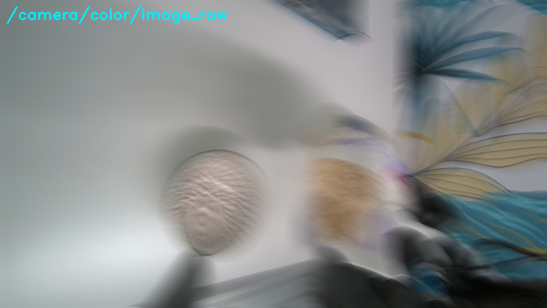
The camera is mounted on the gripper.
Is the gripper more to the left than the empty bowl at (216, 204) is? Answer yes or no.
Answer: no
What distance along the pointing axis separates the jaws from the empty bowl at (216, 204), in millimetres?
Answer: 174 mm
